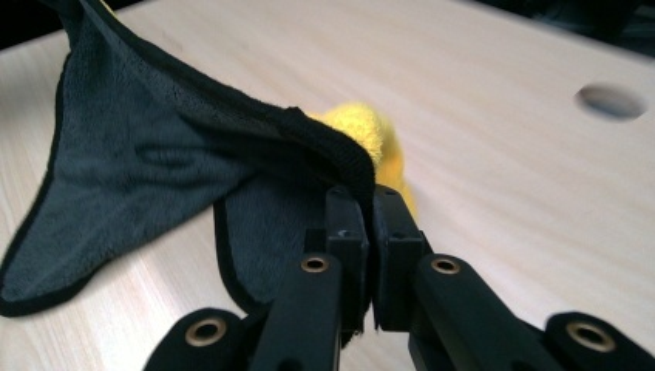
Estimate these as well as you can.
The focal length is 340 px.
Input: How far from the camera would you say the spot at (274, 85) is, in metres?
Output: Maybe 0.335 metres.
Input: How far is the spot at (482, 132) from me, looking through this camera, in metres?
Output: About 0.279 metres.
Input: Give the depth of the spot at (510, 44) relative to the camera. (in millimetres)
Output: Around 358 millimetres.
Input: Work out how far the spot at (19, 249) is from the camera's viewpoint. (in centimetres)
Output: It's about 23.3 centimetres away.
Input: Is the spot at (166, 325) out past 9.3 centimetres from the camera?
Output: yes
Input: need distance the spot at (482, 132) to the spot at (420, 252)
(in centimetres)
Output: About 24.1 centimetres.
